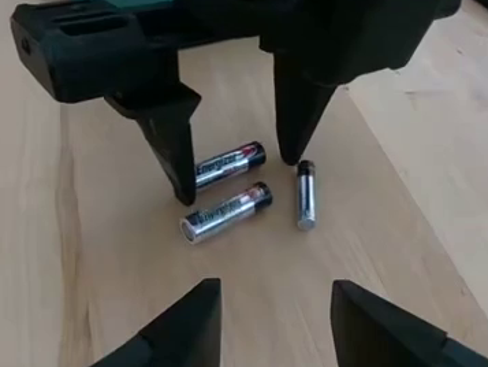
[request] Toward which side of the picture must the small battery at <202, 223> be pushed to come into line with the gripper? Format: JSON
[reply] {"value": "right"}
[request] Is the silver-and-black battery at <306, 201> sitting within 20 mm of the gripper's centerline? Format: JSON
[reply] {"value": false}
